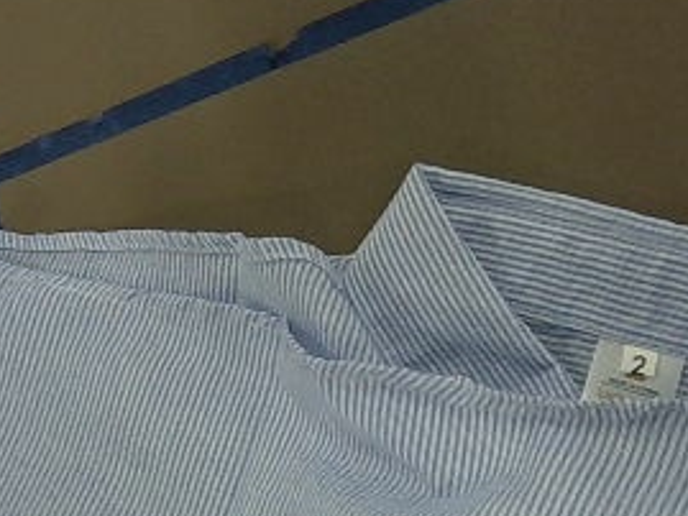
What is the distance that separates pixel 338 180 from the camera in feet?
1.25

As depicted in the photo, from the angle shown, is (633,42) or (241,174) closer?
(633,42)

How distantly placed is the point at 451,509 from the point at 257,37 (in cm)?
16.7

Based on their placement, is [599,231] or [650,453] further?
[599,231]

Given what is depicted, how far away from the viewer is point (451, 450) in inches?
12.81

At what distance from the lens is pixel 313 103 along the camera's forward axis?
38.5 centimetres

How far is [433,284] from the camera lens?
0.35m

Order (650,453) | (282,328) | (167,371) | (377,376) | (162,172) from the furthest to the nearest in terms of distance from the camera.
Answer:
(162,172) > (167,371) > (282,328) > (377,376) > (650,453)

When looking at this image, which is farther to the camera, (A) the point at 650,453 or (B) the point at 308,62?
(B) the point at 308,62

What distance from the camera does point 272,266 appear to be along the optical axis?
13.88 inches

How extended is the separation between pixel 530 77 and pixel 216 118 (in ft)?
0.35

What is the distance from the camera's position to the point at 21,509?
409 millimetres

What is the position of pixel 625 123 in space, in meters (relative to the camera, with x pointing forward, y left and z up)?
(0.349, -0.082, 0.039)

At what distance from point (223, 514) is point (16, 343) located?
0.324 ft

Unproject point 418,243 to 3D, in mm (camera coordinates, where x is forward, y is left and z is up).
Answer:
(355, -22, 4)

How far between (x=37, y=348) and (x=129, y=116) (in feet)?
0.28

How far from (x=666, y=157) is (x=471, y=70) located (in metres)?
0.07

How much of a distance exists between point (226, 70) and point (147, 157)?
0.04 metres

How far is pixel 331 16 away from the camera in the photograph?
384 millimetres

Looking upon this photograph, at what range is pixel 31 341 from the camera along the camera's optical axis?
409 millimetres

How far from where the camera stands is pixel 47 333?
1.333 ft

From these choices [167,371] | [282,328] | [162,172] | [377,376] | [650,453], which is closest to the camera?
[650,453]

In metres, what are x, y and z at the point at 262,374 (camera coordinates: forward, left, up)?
(0.353, 0.025, -0.035)
